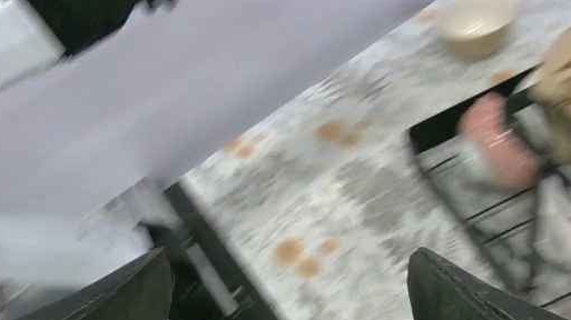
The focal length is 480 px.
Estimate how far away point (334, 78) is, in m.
0.817
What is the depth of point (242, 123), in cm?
87.3
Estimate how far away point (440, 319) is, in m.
0.117
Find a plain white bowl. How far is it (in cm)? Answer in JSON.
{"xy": [474, 19], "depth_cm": 75.5}
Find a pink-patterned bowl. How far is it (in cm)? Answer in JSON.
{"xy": [510, 160], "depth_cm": 49.7}
